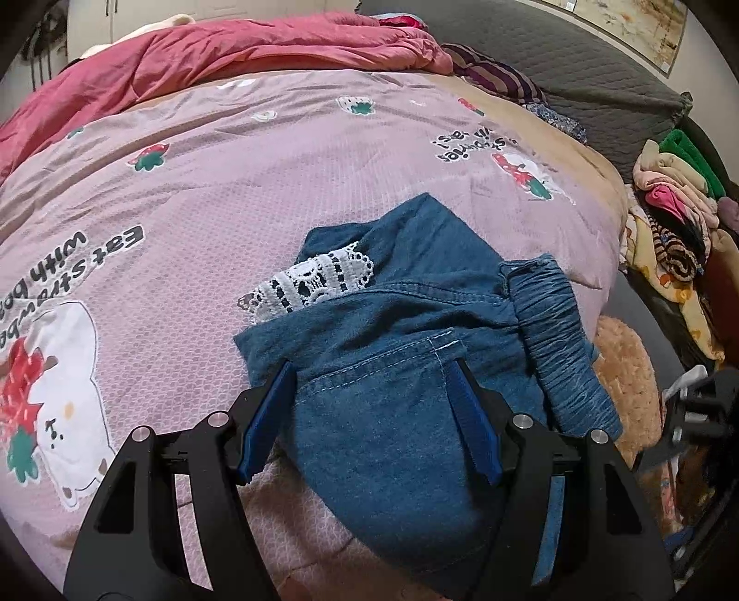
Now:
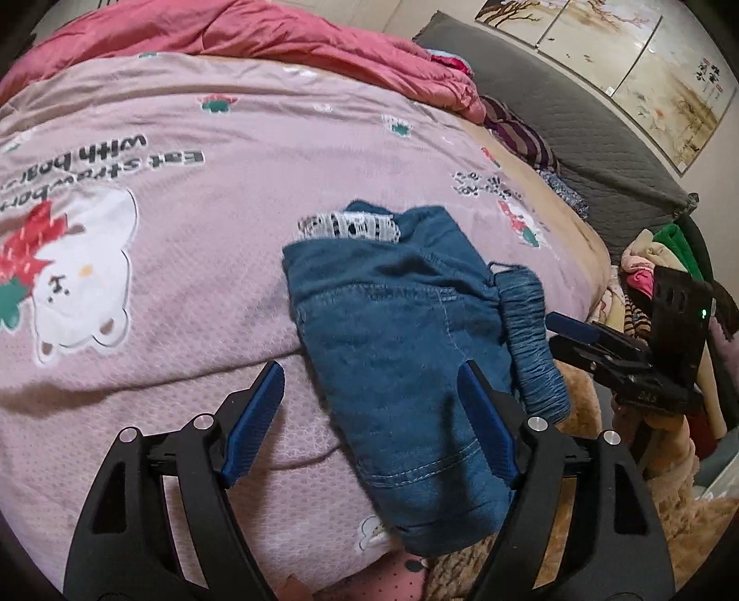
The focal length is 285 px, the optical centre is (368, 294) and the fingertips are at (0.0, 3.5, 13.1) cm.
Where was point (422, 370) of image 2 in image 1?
[421, 462]
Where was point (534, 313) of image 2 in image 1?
[566, 329]
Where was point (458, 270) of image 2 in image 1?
[459, 287]
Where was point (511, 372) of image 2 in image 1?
[545, 411]
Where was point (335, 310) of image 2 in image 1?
[302, 415]
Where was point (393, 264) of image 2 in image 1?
[363, 329]
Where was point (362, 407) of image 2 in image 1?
[358, 514]
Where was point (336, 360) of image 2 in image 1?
[316, 471]
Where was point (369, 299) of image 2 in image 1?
[339, 389]
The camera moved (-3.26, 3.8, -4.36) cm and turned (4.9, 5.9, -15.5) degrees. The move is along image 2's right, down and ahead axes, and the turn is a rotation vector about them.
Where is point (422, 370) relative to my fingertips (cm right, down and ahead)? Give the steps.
In image 1: (421, 462)
Lens distortion: too large to triangulate
Depth by eye ≈ 13.1 cm
Right of the camera ≈ 2.6 cm
Down from the camera ≈ 3.6 cm
From the fingertips = (right, down, depth) - fingertips = (2.6, 3.6, 13.1) - (0.0, 3.5, 13.1) = (2.6, 0.1, 0.0) cm
Between the fingers? maybe
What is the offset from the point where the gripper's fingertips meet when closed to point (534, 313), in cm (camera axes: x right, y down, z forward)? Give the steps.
In image 1: (566, 329)
Lens distortion: too large to triangulate
Depth by eye ≈ 16.3 cm
Right of the camera ≈ 10.9 cm
Down from the camera ≈ 1.2 cm
From the fingertips = (right, down, depth) - fingertips = (10.9, 1.2, 16.3) - (0.0, 3.5, 13.1) = (10.9, -2.3, 3.2) cm
Between the fingers? no
